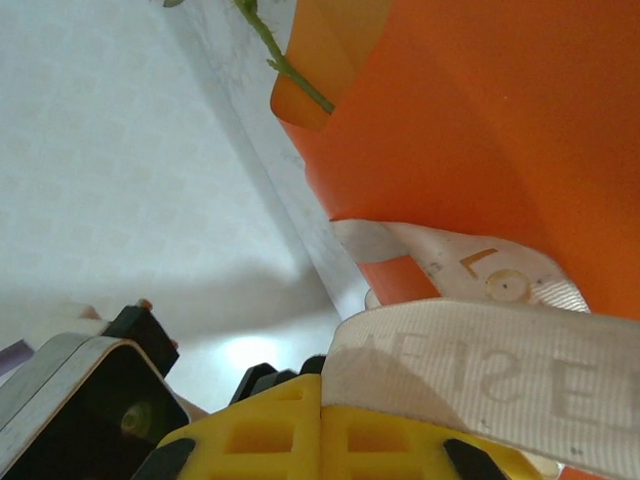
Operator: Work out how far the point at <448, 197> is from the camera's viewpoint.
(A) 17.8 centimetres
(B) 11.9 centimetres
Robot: (B)
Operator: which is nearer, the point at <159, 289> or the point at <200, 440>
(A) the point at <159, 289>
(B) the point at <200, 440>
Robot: (B)
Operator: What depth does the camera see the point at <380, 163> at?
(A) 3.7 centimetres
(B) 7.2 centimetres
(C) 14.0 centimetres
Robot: (C)
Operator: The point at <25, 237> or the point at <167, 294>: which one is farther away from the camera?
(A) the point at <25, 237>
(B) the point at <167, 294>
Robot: (B)
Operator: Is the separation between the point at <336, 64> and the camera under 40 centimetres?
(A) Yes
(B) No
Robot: (A)
